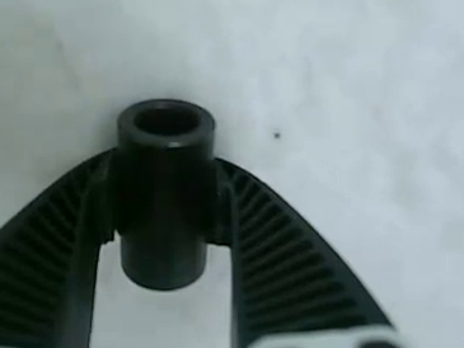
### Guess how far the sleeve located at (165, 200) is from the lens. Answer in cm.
approx. 11.4 cm

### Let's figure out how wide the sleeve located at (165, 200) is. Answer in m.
approx. 0.023 m

